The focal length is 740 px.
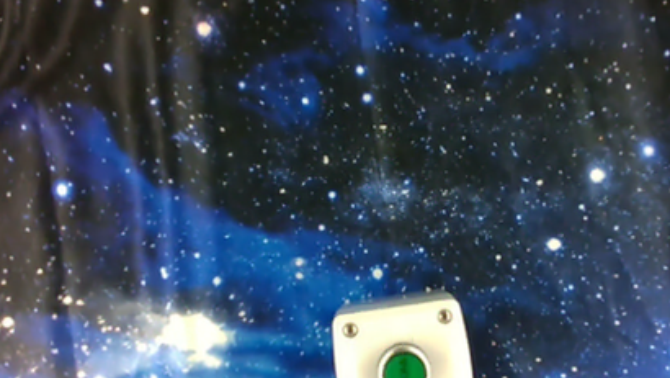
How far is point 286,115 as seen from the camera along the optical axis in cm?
47.8

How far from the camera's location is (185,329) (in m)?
0.472

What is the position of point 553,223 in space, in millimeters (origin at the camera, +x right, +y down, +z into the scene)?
(141, 22, 465)

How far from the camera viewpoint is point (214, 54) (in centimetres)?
48.1

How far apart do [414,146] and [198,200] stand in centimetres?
14.0

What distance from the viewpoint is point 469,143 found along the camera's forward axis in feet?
1.543

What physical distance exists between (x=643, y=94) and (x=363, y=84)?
181 millimetres

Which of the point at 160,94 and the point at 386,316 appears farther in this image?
the point at 160,94

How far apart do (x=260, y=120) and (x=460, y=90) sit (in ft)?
0.422

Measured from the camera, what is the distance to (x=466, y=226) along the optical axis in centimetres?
46.8

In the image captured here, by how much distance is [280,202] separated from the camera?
1.559ft

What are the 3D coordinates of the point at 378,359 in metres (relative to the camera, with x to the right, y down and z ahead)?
(0.023, 0.092, 0.395)

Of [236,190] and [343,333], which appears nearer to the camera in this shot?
[343,333]

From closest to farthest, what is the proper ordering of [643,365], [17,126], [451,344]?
[451,344]
[643,365]
[17,126]

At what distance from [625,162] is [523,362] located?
0.145m

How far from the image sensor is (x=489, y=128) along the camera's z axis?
1.541 feet

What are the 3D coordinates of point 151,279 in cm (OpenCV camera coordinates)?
(-11.4, 5.7, 47.5)

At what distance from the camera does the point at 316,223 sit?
473 millimetres

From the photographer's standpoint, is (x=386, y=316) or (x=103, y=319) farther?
(x=103, y=319)

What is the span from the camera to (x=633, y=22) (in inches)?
18.43

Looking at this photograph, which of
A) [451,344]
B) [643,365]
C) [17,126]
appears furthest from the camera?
[17,126]

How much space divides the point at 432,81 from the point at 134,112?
0.188 m

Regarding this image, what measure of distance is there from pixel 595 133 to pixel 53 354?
370 millimetres
